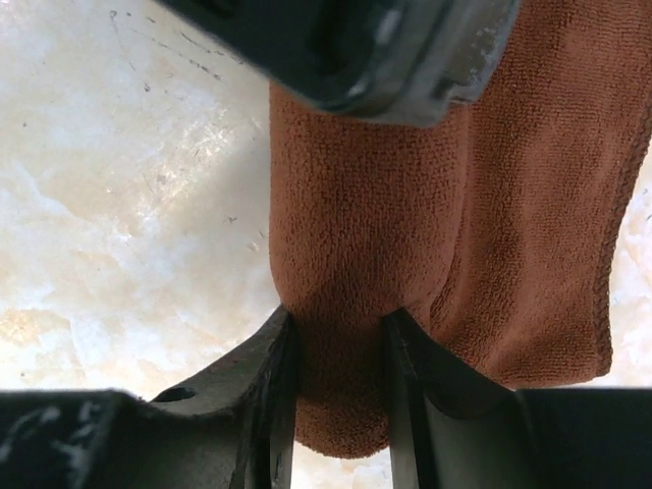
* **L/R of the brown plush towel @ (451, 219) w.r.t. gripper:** right
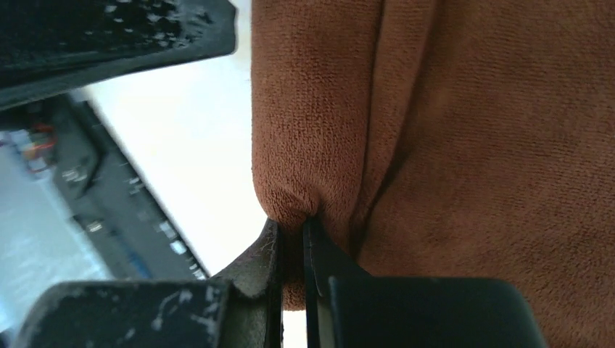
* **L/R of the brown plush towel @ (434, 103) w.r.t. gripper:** right
